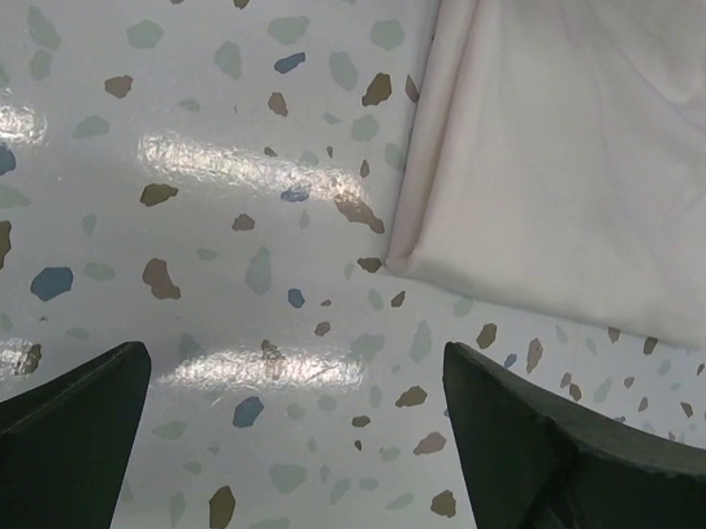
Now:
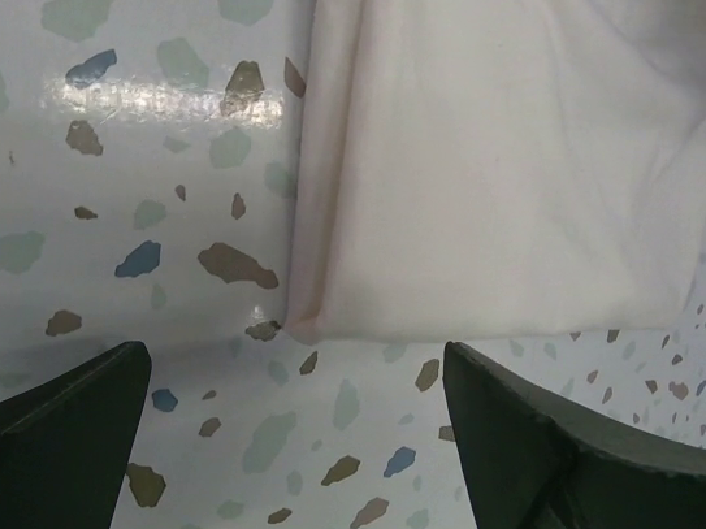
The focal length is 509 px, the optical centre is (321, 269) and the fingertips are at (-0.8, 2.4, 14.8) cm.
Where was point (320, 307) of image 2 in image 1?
[416, 245]
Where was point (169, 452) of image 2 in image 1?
[291, 338]
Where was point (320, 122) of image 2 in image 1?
[428, 118]
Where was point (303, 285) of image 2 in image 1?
[404, 229]
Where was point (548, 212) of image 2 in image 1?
[592, 214]
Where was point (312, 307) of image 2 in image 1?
[408, 248]
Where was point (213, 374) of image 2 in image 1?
[331, 288]
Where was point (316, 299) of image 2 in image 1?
[412, 243]
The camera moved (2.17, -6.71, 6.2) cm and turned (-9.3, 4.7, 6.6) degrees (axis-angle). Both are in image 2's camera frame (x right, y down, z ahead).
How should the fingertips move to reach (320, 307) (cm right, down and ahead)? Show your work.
Same point in image 1: (416, 245)
Lens distortion: small
Without the rotation = (416, 245) rotated by (9.3, -4.7, -6.6) degrees = (367, 153)
Disparity in y = 153 - 307 = -154 px
Pixels from centre = 153 - 269 = -116 px
Depth = (focal length × move down - pixels from centre × move ahead) / disparity = (509 × (-6.71) - (-116) × 6.2) / (-154) = (-3415.39 - (-719.2)) / (-154) = -2696.19 / (-154) = 17.5 cm
Right of the camera = (x - centre x) × depth / focal length = (320 - 321) × 17.5 / 509 = 0.0 cm
Down from the camera = (y - centre y) × depth / focal length = (307 - 269) × 17.5 / 509 = 1.3 cm
Offset = (right, down, depth) - fingertips = (0.0, 1.3, 17.5) - (-0.8, 2.4, 14.8) = (0.8, -1.1, 2.7) cm
Between the fingers? no
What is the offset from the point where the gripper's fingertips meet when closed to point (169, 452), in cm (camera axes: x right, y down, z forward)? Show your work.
Same point in image 1: (291, 338)
Lens distortion: small
Without the rotation = (291, 338) rotated by (9.3, -4.7, -6.6) degrees = (253, 261)
Disparity in y = 261 - 452 = -191 px
Pixels from centre = 261 - 269 = -8 px
Depth = (focal length × move down - pixels from centre × move ahead) / disparity = (509 × (-6.71) - (-8) × 6.2) / (-191) = (-3415.39 - (-49.6)) / (-191) = -3365.79 / (-191) = 17.6 cm
Right of the camera = (x - centre x) × depth / focal length = (169 - 321) × 17.6 / 509 = -5.3 cm
Down from the camera = (y - centre y) × depth / focal length = (452 - 269) × 17.6 / 509 = 6.3 cm
Offset = (right, down, depth) - fingertips = (-5.3, 6.3, 17.6) - (-0.8, 2.4, 14.8) = (-4.5, 3.9, 2.8) cm
Between the fingers? no
